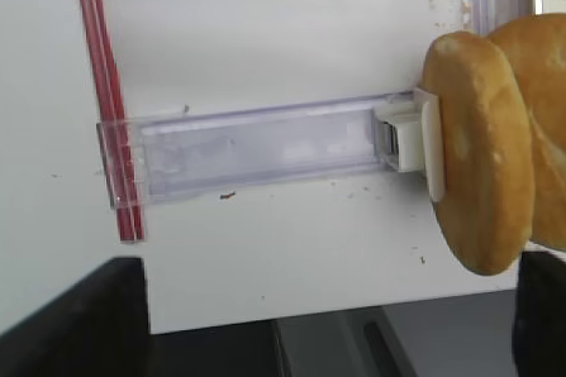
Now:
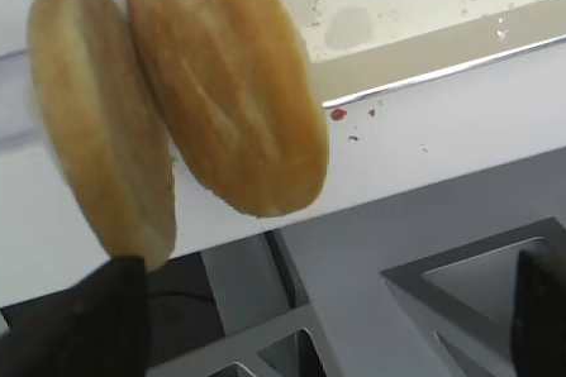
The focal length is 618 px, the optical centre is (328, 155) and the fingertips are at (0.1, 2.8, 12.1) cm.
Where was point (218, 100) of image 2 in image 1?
[562, 143]
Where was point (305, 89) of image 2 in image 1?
out of view
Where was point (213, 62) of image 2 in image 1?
out of view
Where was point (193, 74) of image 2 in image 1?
[536, 122]
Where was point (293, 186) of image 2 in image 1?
out of view
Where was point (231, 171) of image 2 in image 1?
[551, 206]
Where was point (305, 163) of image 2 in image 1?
out of view
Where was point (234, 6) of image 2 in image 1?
out of view
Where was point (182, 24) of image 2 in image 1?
[546, 81]
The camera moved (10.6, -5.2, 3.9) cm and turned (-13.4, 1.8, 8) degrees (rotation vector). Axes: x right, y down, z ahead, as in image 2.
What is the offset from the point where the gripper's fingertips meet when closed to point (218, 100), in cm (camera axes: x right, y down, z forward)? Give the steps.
In image 1: (562, 143)
Lens distortion: small
Corrected for the turn = (562, 143) rotated by (13.4, -1.8, -8) degrees = (534, -36)
Disparity in x = 534 - 218 = 316 px
Pixels from centre = 534 - 328 = 206 px
Depth = (focal length * move right - pixels from centre * move ahead) / disparity = (618 * 10.6 - 206 * 3.9) / 316 = (6550.8 - 803.4) / 316 = 5747.4 / 316 = 18.2 cm
Right of the camera = (x - centre x) * depth / focal length = (218 - 328) * 18.2 / 618 = -3.2 cm
Down from the camera = (y - centre y) * depth / focal length = (100 - 155) * 18.2 / 618 = -1.6 cm
From the fingertips = (right, down, depth) - fingertips = (-3.2, -1.6, 18.2) - (0.1, 2.8, 12.1) = (-3.3, -4.4, 6.1) cm
If I closed now, would that point be between the fingertips? no
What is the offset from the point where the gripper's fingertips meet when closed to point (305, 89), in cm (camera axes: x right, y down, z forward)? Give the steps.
In image 1: out of view, so can't triangulate
Depth by eye ≈ 16.1 cm
Right of the camera = (x - centre x) * depth / focal length = (305 - 328) * 16.1 / 618 = -0.6 cm
Down from the camera = (y - centre y) * depth / focal length = (89 - 155) * 16.1 / 618 = -1.7 cm
From the fingertips = (right, down, depth) - fingertips = (-0.6, -1.7, 16.1) - (0.1, 2.8, 12.1) = (-0.7, -4.5, 4.0) cm
If I closed now, would that point be between the fingertips? no
